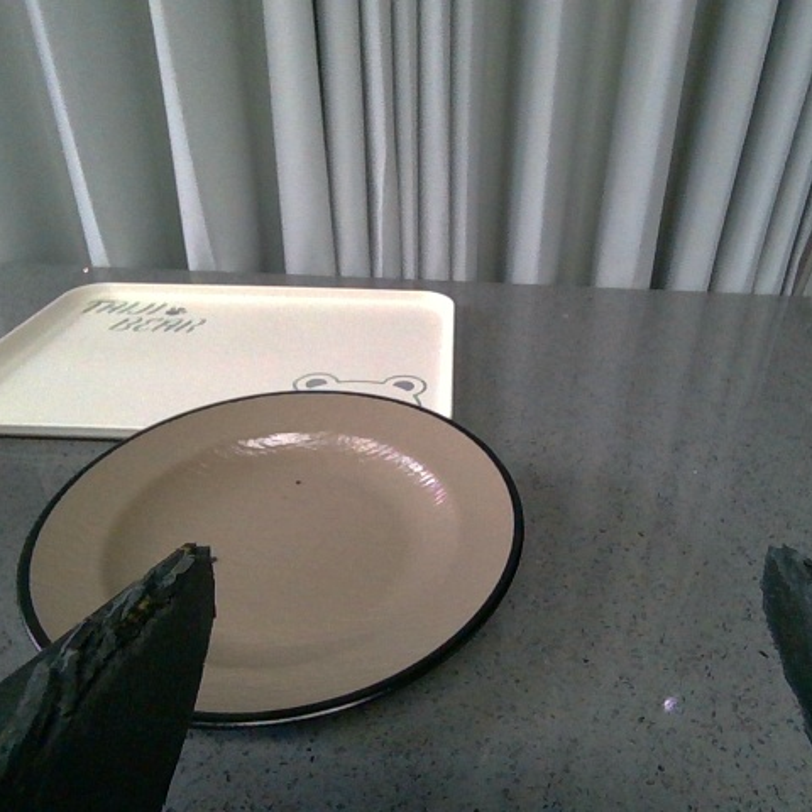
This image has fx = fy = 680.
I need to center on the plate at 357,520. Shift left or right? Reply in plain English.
Looks like left.

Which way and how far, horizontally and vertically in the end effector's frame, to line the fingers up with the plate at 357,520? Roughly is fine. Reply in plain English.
Shift 4 cm to the left and 15 cm down.

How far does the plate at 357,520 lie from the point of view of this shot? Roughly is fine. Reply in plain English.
The plate at 357,520 sits about 34 cm away.

